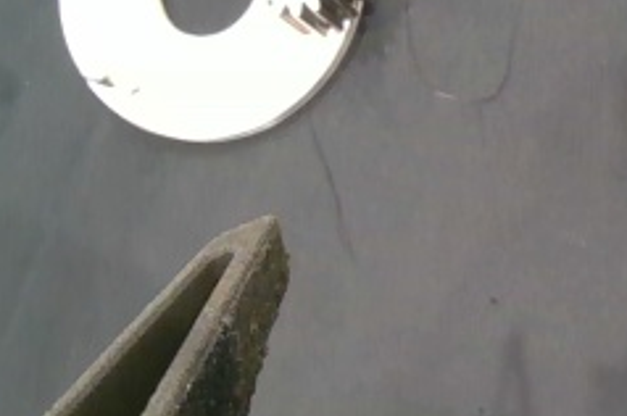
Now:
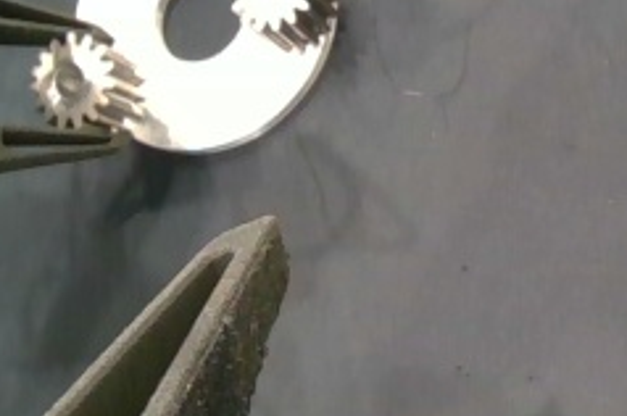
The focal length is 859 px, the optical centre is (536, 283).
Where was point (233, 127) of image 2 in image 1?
[239, 117]
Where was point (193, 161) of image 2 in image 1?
[194, 155]
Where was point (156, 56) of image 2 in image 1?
[154, 24]
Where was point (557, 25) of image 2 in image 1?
[615, 31]
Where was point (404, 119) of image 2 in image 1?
[434, 124]
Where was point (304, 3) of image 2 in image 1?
out of view
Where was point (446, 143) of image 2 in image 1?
[481, 156]
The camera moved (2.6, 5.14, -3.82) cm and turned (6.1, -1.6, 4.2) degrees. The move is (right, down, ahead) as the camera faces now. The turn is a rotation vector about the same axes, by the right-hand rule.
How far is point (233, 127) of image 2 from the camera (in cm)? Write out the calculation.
Same point in image 1: (239, 117)
Lens distortion: small
With the camera's turn undone = (239, 117) rotated by (-6.1, 1.6, -4.2) degrees = (262, 232)
Disparity in y = 232 - 127 = 105 px
Pixels from centre = 232 - 283 = -51 px
Depth = (focal length * move down - pixels from centre * move ahead) / disparity = (859 * 5.14 - (-51) * (-3.82)) / 105 = (4415.26 - 194.82) / 105 = 4220.44 / 105 = 40.2 cm
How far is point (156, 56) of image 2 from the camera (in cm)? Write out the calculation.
Same point in image 1: (154, 24)
Lens distortion: small
With the camera's turn undone = (154, 24) rotated by (-6.1, 1.6, -4.2) degrees = (177, 150)
Disparity in y = 150 - 56 = 94 px
Pixels from centre = 150 - 283 = -133 px
Depth = (focal length * move down - pixels from centre * move ahead) / disparity = (859 * 5.14 - (-133) * (-3.82)) / 94 = (4415.26 - 508.06) / 94 = 3907.2 / 94 = 41.6 cm
